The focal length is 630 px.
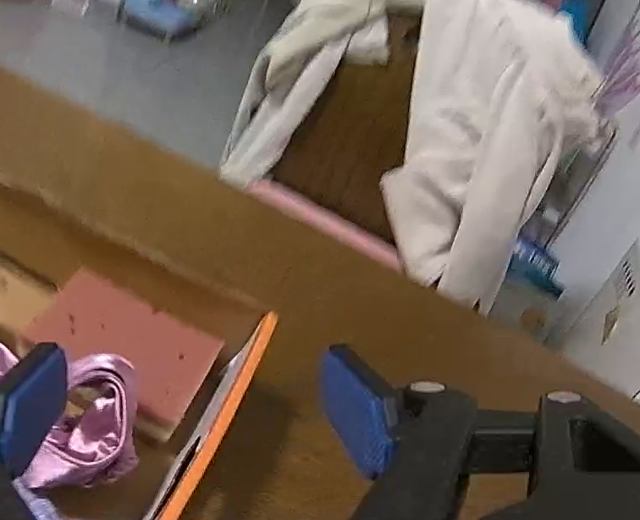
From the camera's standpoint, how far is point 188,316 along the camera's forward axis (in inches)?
14.56

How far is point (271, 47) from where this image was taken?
1.00 metres

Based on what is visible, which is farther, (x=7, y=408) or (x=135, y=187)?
(x=135, y=187)

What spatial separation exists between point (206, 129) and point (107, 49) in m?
0.65

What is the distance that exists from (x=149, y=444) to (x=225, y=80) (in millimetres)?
2390

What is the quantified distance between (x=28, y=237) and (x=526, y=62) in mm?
793

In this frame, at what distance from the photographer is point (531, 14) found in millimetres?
914

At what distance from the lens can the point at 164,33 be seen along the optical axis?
2.63 m

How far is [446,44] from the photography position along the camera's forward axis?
94.0cm

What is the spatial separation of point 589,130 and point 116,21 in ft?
7.74

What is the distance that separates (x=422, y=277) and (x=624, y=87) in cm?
131.4

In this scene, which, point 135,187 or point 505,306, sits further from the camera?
point 505,306

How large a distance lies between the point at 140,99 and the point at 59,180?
1.83 m

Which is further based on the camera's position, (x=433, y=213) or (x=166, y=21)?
(x=166, y=21)

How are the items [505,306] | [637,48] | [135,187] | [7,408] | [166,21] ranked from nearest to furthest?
[7,408] < [135,187] < [505,306] < [637,48] < [166,21]

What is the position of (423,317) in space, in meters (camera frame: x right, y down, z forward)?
(0.089, 0.049, 0.532)

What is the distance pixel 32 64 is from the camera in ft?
6.87

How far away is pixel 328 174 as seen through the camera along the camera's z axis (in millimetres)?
1080

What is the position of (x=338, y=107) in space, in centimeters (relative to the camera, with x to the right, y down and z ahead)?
(3.4, -25.0, 102.8)

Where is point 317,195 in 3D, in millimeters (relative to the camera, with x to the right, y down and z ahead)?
(-5, -113, 1101)

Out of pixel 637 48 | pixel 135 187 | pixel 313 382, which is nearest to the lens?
pixel 313 382

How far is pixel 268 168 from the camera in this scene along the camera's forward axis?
108.2cm

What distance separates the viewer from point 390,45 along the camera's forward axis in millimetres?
974
